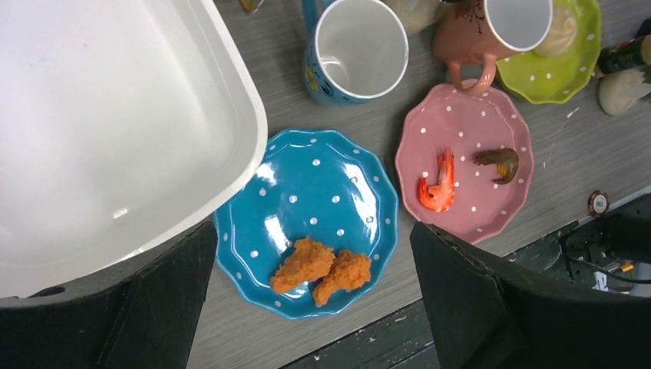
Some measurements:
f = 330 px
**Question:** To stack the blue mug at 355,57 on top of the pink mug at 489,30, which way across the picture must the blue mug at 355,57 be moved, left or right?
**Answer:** Right

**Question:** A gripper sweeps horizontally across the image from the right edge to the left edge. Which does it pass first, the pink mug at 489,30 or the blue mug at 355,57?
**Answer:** The pink mug

